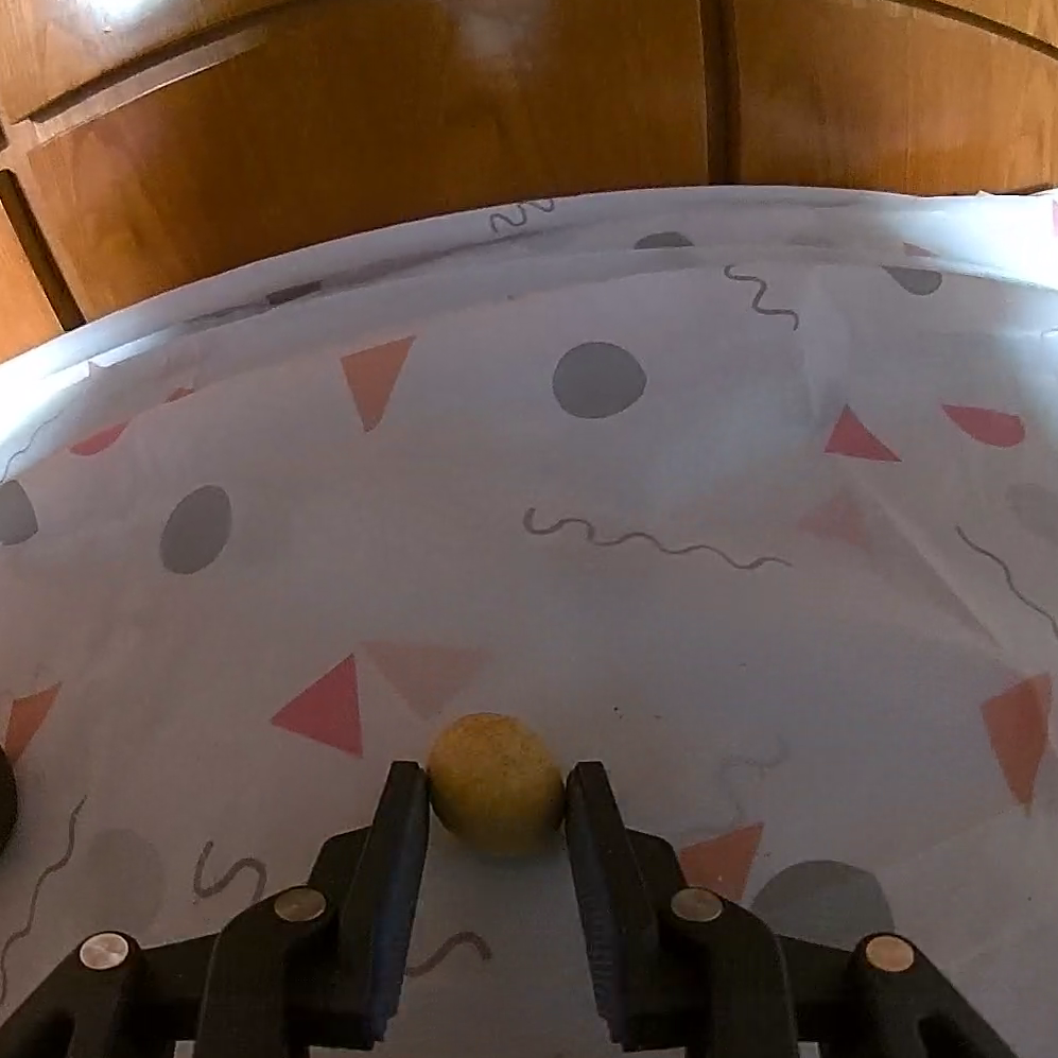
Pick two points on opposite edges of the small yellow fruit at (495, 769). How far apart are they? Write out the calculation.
True size ≈ 2.8 cm
Edge pixels: (495, 713), (495, 857)
Size in pixels = 857 - 713 = 144 px
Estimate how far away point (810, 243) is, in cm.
27.6
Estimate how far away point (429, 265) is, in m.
0.292
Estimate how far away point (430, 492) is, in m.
0.192
